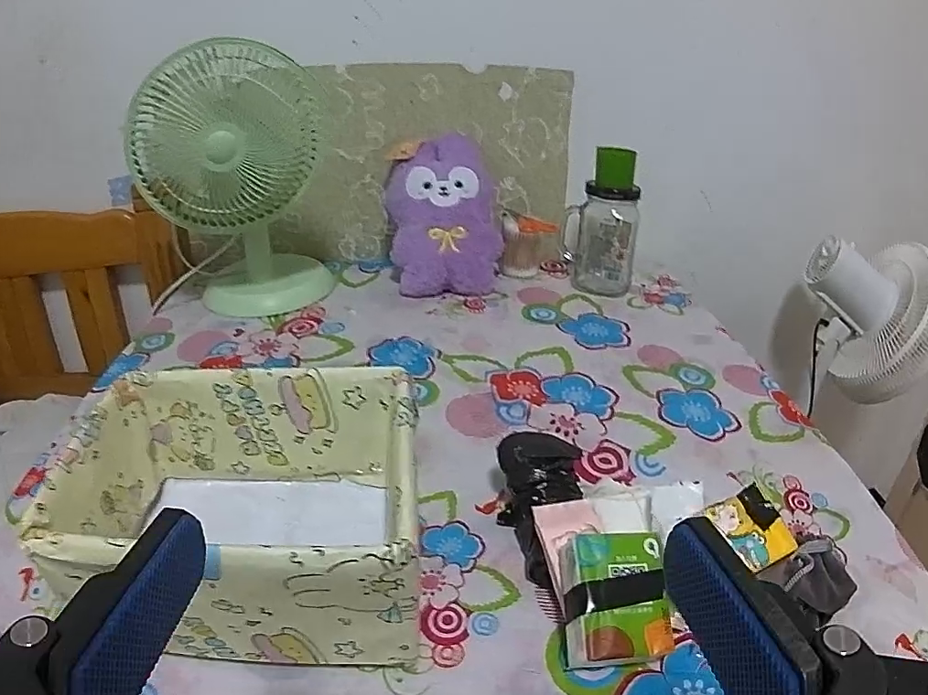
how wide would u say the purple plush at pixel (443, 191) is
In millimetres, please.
132 millimeters.
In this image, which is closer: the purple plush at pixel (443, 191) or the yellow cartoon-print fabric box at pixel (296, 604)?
The yellow cartoon-print fabric box.
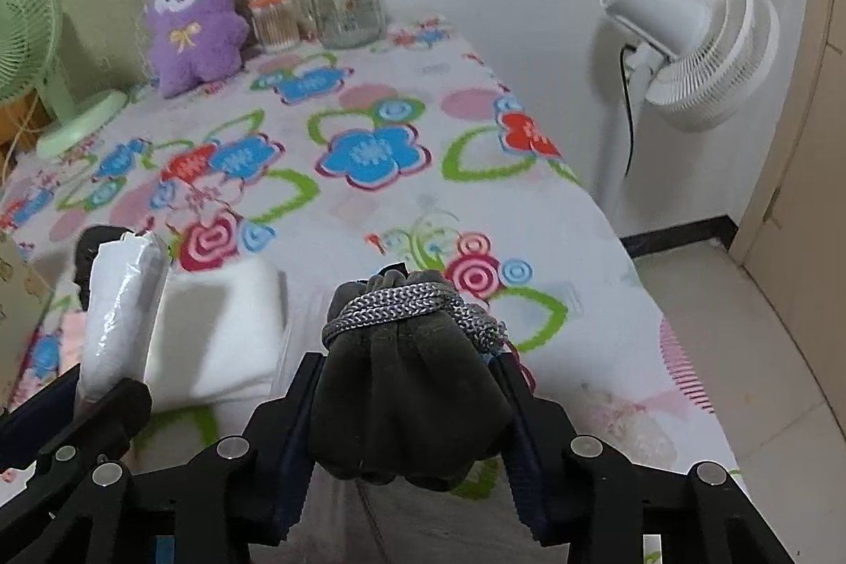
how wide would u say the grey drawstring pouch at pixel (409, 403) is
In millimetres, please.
44 millimeters.
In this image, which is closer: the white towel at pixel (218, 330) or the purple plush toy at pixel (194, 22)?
The white towel.
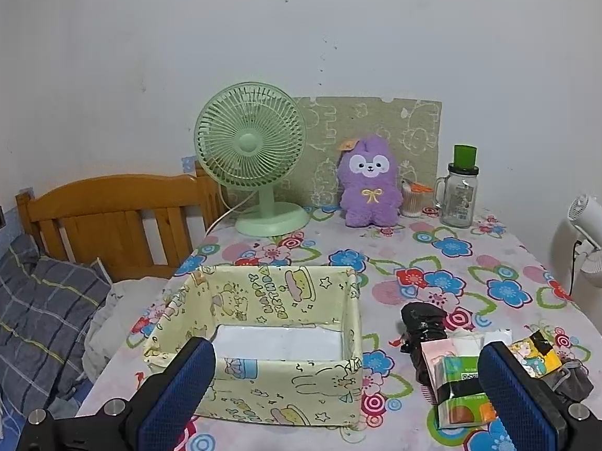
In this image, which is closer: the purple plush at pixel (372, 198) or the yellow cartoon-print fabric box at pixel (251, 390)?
The yellow cartoon-print fabric box.
